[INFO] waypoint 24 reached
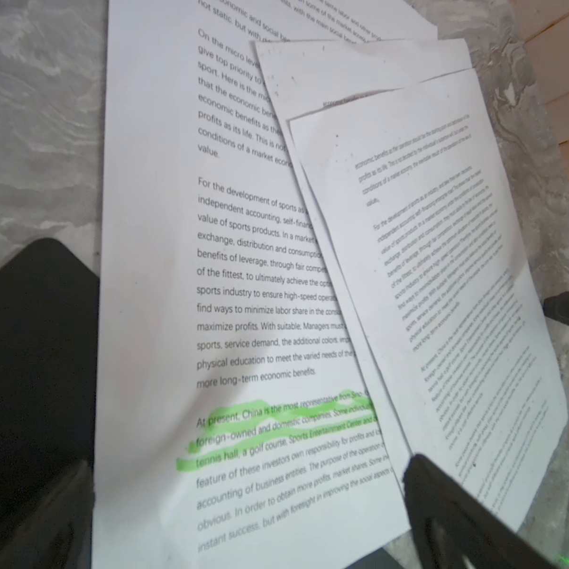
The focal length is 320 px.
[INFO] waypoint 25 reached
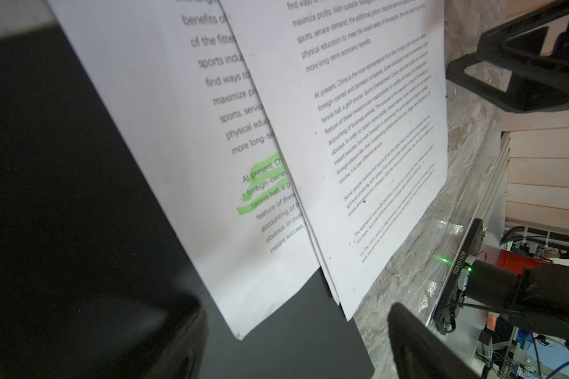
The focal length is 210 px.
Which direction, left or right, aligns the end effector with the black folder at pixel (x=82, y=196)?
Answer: Left
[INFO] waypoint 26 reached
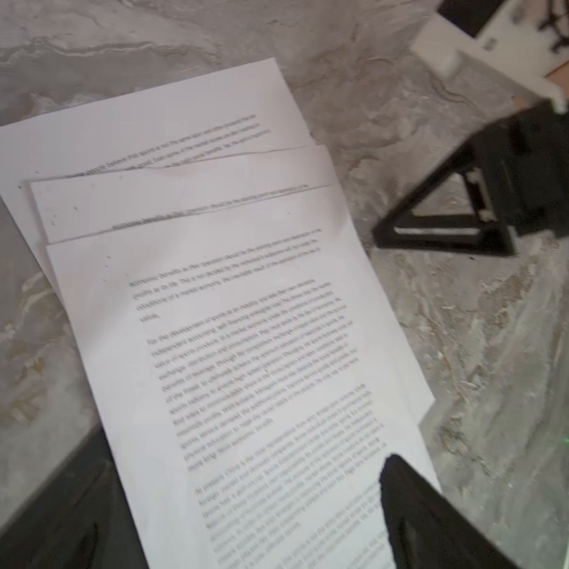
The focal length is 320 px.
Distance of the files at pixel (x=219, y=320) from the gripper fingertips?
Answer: 11.6 centimetres
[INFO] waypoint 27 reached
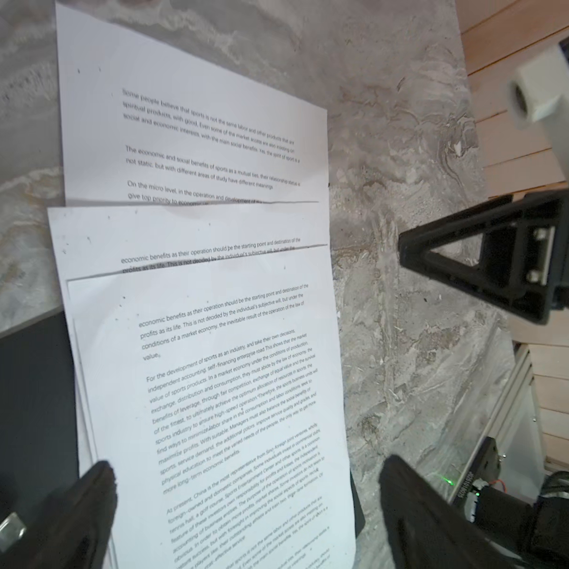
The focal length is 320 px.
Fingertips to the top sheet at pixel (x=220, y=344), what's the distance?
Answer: 13.6 centimetres
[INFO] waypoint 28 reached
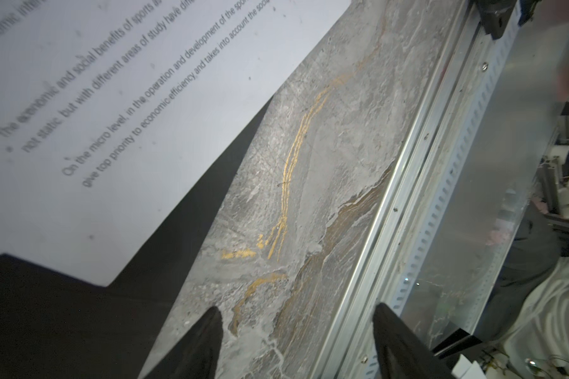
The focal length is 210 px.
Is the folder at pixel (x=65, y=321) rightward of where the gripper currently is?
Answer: No
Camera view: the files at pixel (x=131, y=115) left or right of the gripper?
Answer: Left
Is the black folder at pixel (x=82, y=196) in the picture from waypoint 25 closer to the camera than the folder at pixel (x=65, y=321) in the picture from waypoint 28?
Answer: Yes
